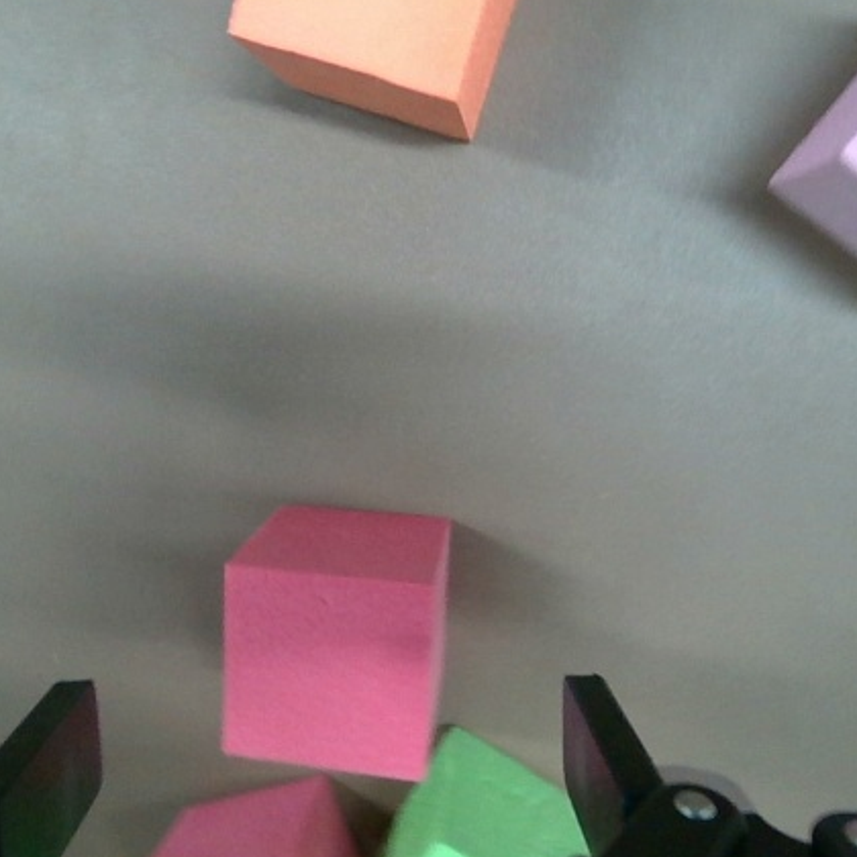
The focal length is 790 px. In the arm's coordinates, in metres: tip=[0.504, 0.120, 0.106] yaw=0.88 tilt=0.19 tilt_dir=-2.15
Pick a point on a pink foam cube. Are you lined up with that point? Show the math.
Pink foam cube: at (335, 592)
Where the gripper would land: (374, 605)
Offset right in the picture ≈ -0.010 m
Offset up in the picture ≈ 0.003 m
Picture right, in the arm's axes = (cos(yaw), sin(yaw)) = (cos(0.88), sin(0.88)) = (0.637, 0.771)
Picture up, in the arm's axes = (-sin(yaw), cos(yaw)) = (-0.771, 0.637)
Move = offset right * picture right + offset up * picture up = -0.010 * (0.637, 0.771) + 0.003 * (-0.771, 0.637) = (-0.009, -0.006) m
Goal = tip + move = (0.504, 0.120) + (-0.009, -0.006) = (0.495, 0.114) m
Distance to move = sqrt((-0.009)^2 + (-0.006)^2) = 0.011 m
Lined up (within 0.02 m)? 0.011 < 0.02, so yes
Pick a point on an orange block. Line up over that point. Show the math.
Orange block: at (376, 9)
Where the gripper would land: (374, 605)
Offset right in the picture ≈ 0.001 m
Offset up in the picture ≈ 0.149 m
Picture right, in the arm's axes = (cos(yaw), sin(yaw)) = (cos(0.88), sin(0.88)) = (0.637, 0.771)
Picture up, in the arm's axes = (-sin(yaw), cos(yaw)) = (-0.771, 0.637)
Move = offset right * picture right + offset up * picture up = 0.001 * (0.637, 0.771) + 0.149 * (-0.771, 0.637) = (-0.114, 0.096) m
Goal = tip + move = (0.504, 0.120) + (-0.114, 0.096) = (0.390, 0.216) m
Distance to move = sqrt((-0.114)^2 + 0.096^2) = 0.149 m
Lined up to begin with (within 0.02 m)? 0.149 >= 0.02, so no
